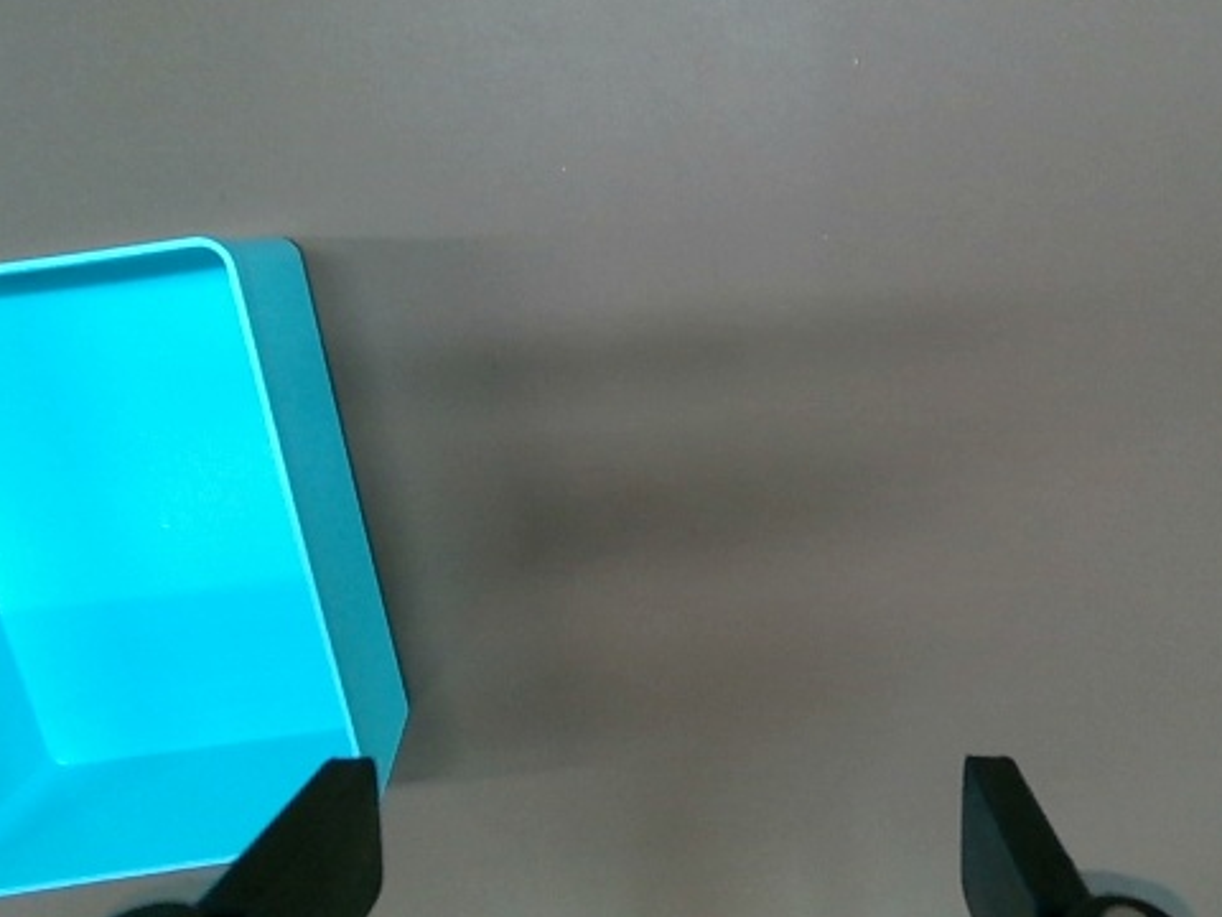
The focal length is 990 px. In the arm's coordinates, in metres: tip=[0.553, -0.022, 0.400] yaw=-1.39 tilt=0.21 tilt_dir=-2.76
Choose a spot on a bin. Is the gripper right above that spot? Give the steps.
Bin: pixel (296, 419)
Where the gripper would land: (686, 305)
Gap right in the image ≈ -0.191 m
Gap up in the image ≈ -0.036 m
Image right, in the arm's axes = (cos(yaw), sin(yaw)) = (cos(-1.39), sin(-1.39)) = (0.180, -0.984)
Image up, in the arm's axes = (-sin(yaw), cos(yaw)) = (0.984, 0.180)
Move = gap right × image right + gap up × image up = -0.191 × (0.180, -0.984) + (-0.036) × (0.984, 0.180) = (-0.070, 0.181) m
Goal = tip + move = (0.553, -0.022) + (-0.070, 0.181) = (0.483, 0.159) m
Length of the move = √((-0.070)² + 0.181²) = 0.194 m
Lined up (within 0.02 m)? 0.194 ≥ 0.02, so no
